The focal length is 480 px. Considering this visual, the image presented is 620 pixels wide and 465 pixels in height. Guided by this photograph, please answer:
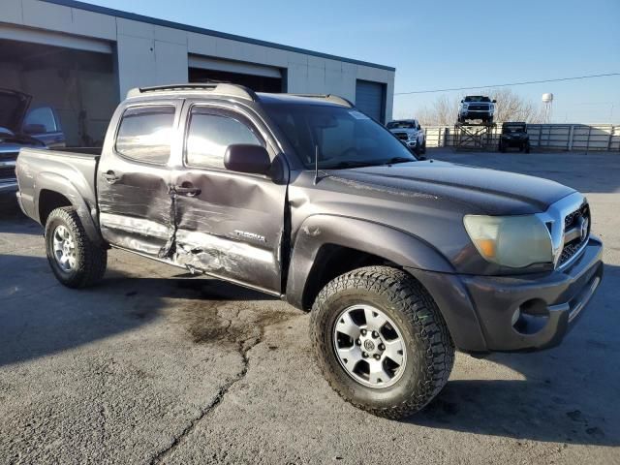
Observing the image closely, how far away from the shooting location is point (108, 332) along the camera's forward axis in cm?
380

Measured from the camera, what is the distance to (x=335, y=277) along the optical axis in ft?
9.93

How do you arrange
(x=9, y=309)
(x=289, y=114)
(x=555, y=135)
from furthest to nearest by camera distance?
1. (x=555, y=135)
2. (x=9, y=309)
3. (x=289, y=114)

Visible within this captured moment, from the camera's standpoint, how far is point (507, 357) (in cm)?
347

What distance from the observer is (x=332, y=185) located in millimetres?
2902

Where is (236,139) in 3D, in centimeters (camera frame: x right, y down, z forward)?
(-52, -66, 344)

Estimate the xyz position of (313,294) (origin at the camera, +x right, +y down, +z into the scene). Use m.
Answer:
(0.02, 0.40, 3.07)

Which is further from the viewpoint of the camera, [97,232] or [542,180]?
[97,232]

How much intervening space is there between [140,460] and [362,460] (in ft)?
3.53

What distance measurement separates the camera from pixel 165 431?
256 cm

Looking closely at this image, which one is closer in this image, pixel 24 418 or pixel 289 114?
pixel 24 418

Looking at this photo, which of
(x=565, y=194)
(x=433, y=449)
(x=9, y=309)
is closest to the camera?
(x=433, y=449)

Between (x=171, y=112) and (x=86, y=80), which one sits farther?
(x=86, y=80)

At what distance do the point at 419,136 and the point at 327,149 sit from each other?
21994 mm

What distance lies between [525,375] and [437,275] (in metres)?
1.33

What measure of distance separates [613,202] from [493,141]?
1162 inches

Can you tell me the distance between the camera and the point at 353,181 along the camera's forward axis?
113 inches

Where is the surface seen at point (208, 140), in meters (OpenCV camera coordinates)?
(-0.75, -0.68, 3.57)

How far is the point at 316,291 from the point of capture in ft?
10.1

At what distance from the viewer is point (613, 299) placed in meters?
4.50

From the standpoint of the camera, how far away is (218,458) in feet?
7.77

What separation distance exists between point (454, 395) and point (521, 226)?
1.18 meters

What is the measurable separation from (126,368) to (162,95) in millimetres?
2234
